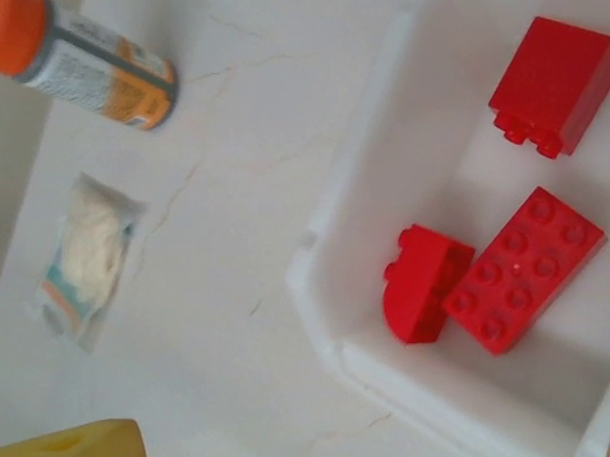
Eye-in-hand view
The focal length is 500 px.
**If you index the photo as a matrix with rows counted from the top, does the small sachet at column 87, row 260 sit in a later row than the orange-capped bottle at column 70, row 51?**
yes

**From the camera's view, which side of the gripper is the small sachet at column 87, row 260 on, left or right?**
left

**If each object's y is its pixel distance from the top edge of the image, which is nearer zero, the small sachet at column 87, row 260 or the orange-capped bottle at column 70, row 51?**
the orange-capped bottle

